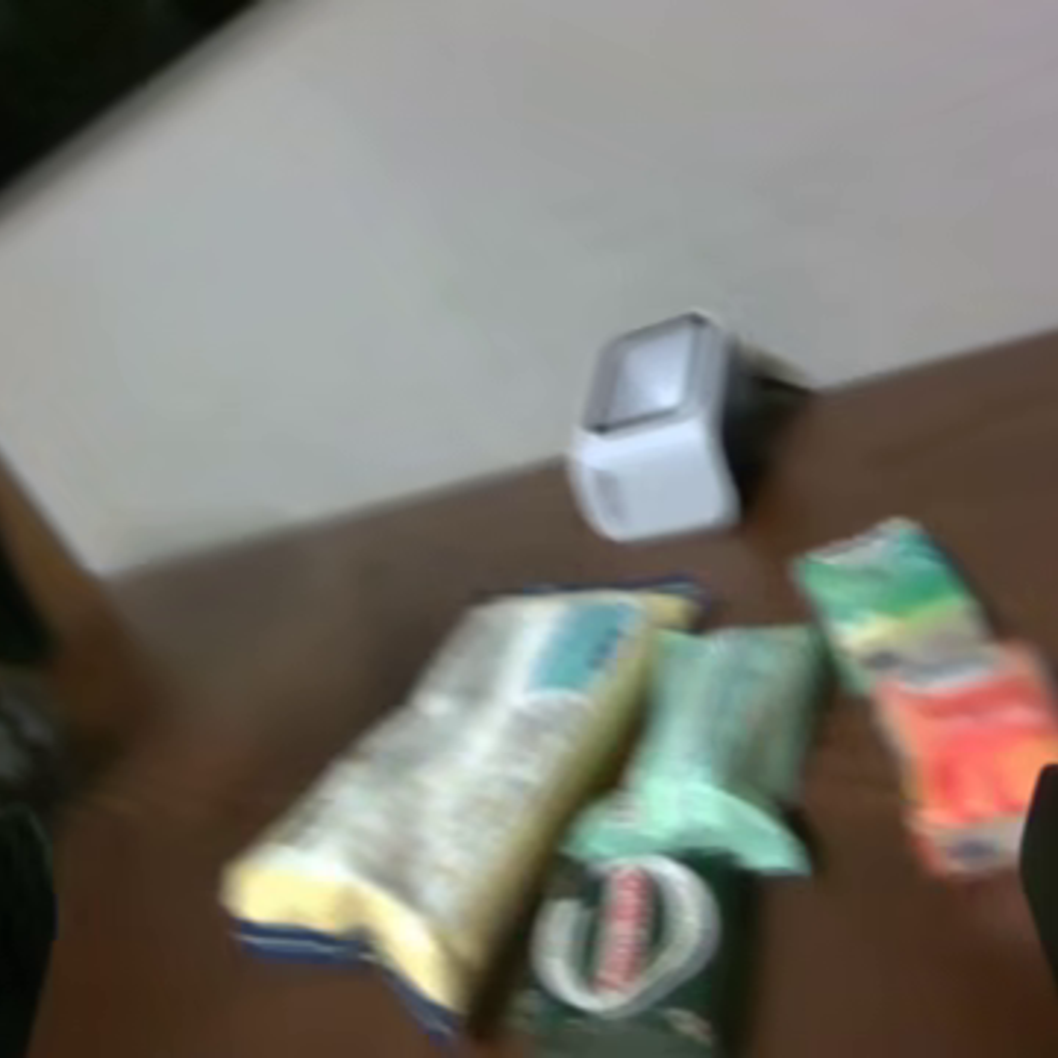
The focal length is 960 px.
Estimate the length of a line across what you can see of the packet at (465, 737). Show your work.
Actual size ≈ 19.2 cm
Edges: (335, 960), (549, 594)
Apparent size = sqrt((549 - 335)^2 + (960 - 594)^2) = 424 px
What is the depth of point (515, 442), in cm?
73.9
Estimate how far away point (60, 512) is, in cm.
104.9
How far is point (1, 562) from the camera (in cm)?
35.7
